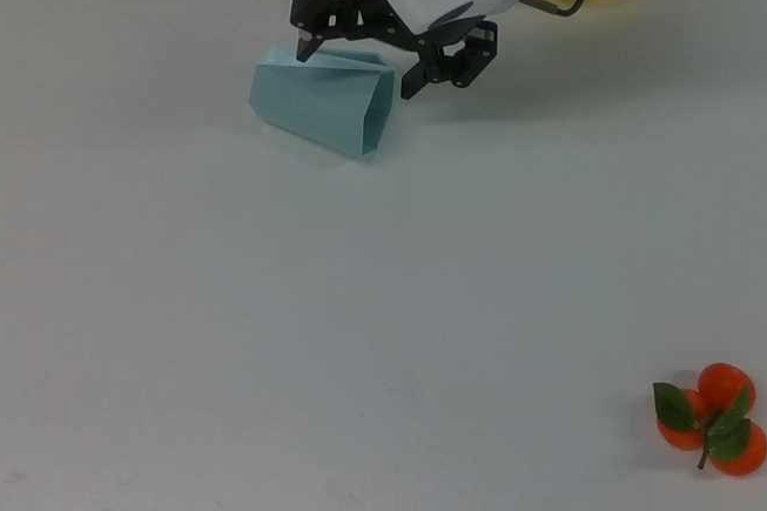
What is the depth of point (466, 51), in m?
0.786
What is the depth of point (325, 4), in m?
0.738
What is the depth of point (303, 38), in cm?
78.6
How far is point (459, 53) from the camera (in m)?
0.819
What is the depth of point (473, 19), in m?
0.711
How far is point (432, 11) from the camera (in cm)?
63.4
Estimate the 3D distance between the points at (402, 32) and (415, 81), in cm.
7.5
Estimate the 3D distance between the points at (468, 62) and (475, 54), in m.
0.012
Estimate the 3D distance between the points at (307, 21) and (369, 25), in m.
0.046
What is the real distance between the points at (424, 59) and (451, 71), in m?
0.038
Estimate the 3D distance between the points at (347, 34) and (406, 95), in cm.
10.0
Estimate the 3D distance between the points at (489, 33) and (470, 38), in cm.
1.5
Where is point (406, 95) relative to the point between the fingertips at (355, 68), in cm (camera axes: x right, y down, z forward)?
4.1, 2.1, 1.0
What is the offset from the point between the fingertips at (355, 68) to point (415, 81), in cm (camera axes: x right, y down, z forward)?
4.8, 1.0, -0.1
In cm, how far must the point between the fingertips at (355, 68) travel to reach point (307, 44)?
5.3
